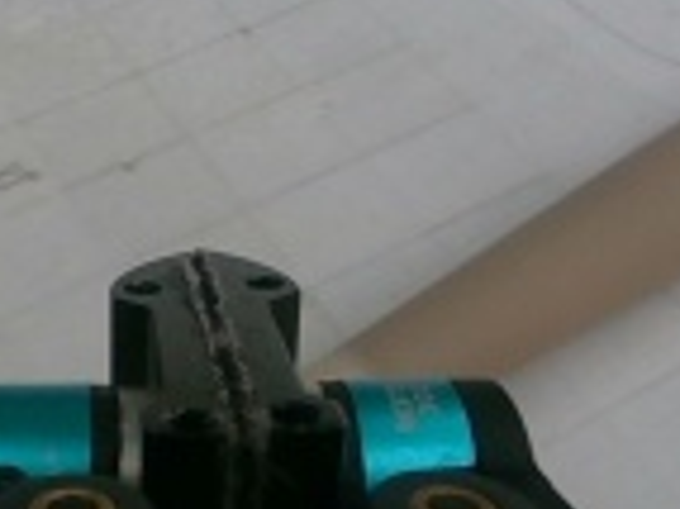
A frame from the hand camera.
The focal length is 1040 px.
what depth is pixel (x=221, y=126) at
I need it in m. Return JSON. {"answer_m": 0.188}
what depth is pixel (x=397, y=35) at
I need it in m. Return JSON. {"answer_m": 0.207}
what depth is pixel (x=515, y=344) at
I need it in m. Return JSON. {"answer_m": 0.162}
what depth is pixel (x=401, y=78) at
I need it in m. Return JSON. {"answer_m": 0.199}
